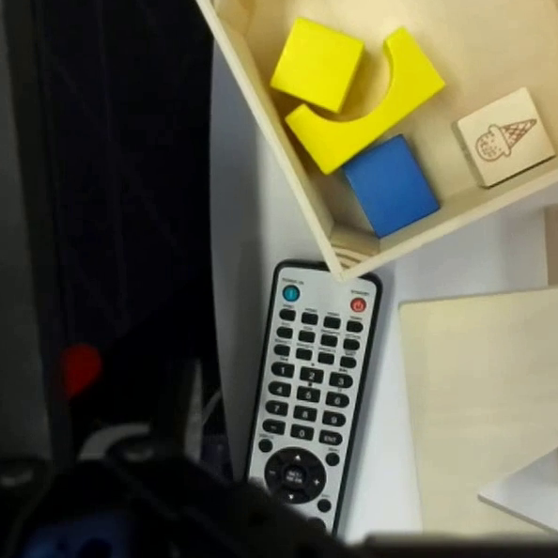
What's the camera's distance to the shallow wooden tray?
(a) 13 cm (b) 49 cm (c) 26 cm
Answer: (c)
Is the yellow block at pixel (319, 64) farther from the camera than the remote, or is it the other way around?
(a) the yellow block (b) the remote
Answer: (b)
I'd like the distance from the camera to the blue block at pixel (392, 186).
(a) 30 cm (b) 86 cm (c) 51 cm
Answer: (a)
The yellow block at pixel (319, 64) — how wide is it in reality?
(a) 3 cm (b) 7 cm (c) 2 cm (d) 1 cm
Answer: (a)
